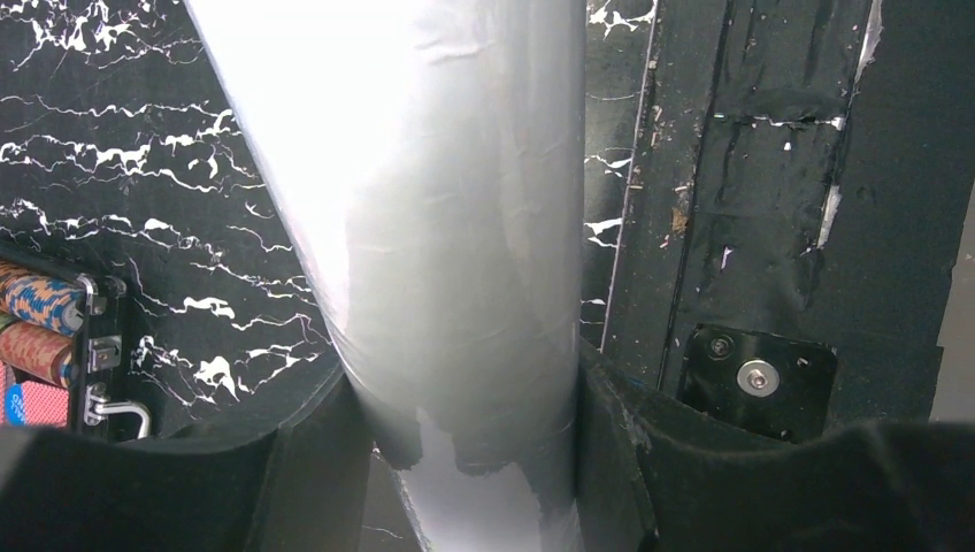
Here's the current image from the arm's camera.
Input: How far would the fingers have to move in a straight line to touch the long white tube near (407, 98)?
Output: 9.7 centimetres
